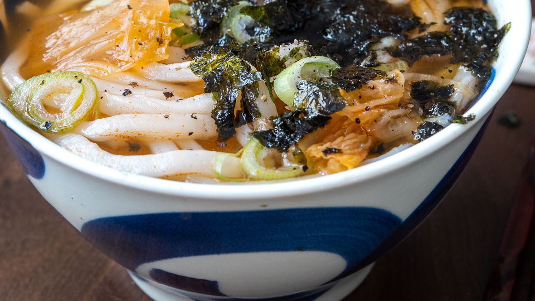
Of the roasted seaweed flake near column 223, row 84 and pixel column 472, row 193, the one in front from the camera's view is the roasted seaweed flake near column 223, row 84.
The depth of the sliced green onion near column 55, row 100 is 13 inches.
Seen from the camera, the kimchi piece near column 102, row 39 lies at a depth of 14 inches.
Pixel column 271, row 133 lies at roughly 13 inches from the camera.
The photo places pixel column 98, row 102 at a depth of 13 inches.
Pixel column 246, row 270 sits 13 inches from the camera.
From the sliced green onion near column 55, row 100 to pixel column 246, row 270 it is 3 inches.
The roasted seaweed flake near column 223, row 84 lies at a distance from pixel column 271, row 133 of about 1 inch.
